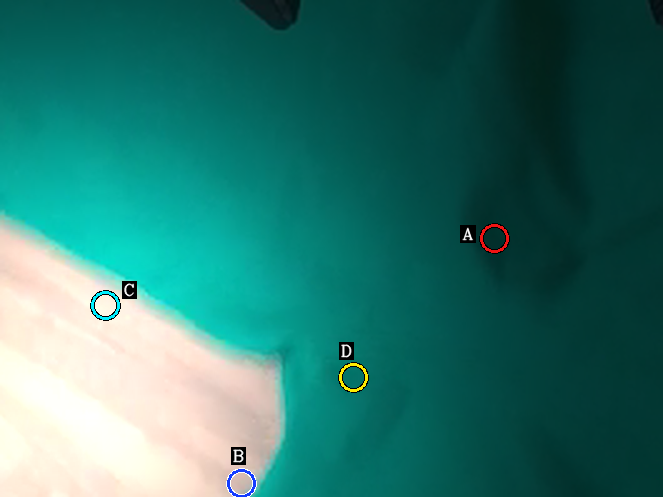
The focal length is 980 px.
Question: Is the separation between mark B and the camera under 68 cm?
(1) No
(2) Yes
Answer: (2) Yes

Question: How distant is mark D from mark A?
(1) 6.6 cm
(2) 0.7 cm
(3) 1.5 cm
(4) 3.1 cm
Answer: (1) 6.6 cm

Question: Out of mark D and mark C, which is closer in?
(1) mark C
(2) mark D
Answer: (2) mark D

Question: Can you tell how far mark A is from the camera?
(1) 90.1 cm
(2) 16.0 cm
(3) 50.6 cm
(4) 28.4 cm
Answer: (4) 28.4 cm

